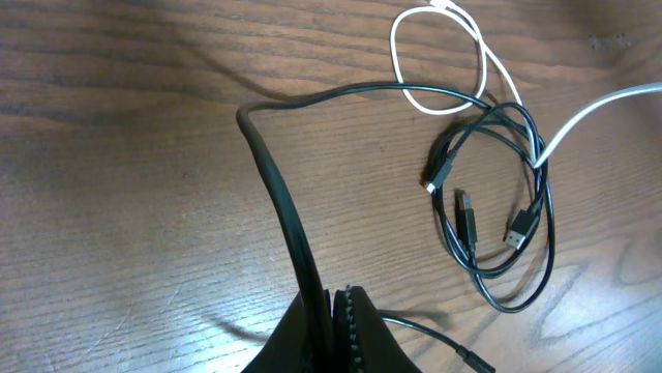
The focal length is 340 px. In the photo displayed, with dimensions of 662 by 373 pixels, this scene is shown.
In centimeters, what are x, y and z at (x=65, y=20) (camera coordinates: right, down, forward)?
(-13.7, -8.5, 17.1)

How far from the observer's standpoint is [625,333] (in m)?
0.356

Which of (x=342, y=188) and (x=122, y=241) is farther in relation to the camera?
(x=342, y=188)

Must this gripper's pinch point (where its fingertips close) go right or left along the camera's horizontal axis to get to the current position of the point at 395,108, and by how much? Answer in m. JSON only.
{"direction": "right", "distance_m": 0.047}

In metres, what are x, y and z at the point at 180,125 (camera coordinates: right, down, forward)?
(-0.087, -0.035, 0.190)

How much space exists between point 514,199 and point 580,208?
99 mm

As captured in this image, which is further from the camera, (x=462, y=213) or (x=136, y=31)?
(x=462, y=213)

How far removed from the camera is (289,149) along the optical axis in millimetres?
216

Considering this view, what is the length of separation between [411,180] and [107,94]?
199 millimetres

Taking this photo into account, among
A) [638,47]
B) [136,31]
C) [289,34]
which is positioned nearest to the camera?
[136,31]

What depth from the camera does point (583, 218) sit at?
33.9 cm

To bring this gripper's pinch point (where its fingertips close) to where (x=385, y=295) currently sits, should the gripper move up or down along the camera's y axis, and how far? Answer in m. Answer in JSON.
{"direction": "down", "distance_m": 0.043}

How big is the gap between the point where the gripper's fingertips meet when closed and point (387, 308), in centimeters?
15.7

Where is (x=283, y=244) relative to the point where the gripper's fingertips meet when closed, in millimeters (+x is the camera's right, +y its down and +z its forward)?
(-30, 2, 115)

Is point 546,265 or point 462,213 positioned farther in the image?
point 546,265

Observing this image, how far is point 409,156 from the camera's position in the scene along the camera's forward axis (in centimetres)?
25.4

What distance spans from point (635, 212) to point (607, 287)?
100mm

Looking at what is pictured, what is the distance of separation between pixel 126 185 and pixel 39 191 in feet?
0.120

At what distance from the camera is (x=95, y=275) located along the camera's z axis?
169 mm

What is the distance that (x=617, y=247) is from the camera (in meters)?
0.361

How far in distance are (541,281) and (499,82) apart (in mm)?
185

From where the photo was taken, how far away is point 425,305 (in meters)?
0.252

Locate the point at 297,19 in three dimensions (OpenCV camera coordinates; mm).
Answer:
(-24, -112, 223)

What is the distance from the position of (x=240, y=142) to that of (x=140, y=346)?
4.84 inches

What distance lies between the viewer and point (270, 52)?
214 millimetres

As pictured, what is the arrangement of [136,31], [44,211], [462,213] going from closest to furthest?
[44,211] → [136,31] → [462,213]

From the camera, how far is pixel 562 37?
13.52 inches
